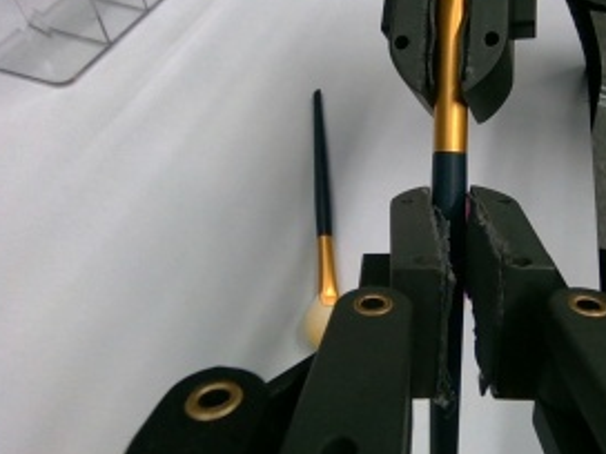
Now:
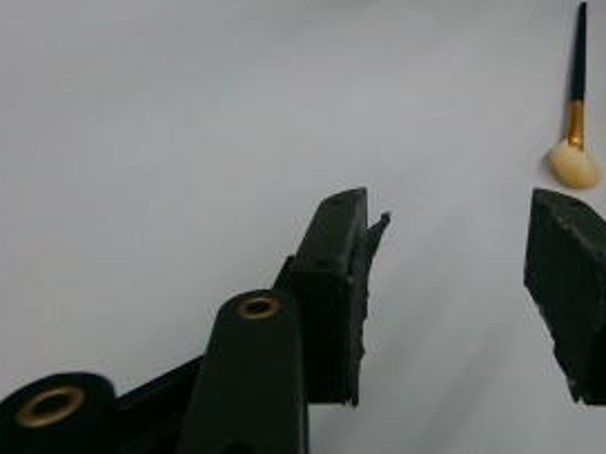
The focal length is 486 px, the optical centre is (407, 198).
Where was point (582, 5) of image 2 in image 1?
[316, 94]
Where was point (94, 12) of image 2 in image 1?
out of view
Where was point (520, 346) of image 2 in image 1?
out of view
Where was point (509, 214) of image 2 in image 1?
hidden
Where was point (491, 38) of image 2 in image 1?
[218, 174]
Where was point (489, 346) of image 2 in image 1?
out of view
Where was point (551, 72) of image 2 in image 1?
[293, 197]
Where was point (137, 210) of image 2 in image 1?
out of view
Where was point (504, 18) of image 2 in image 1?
[231, 140]
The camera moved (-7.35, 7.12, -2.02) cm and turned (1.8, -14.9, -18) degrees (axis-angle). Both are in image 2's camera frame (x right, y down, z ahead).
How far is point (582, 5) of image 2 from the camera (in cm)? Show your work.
Match in image 1: (316, 94)
Lens distortion: small
Without the rotation = (316, 94) rotated by (-1.8, 14.9, 18) degrees = (475, 107)
Shift in x = 475 − 582 = -107 px
Pixels from centre = 475 − 407 = 68 px
Depth = (focal length × move right − pixels from centre × move ahead) / shift = (486 × (-7.35) − 68 × (-2.02)) / (-107) = (-3572.1 − (-137.36)) / (-107) = -3434.74 / (-107) = 32.1 cm
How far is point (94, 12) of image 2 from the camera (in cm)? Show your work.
Match in image 1: out of view, so can't triangulate
Depth by eye ≈ 26.6 cm
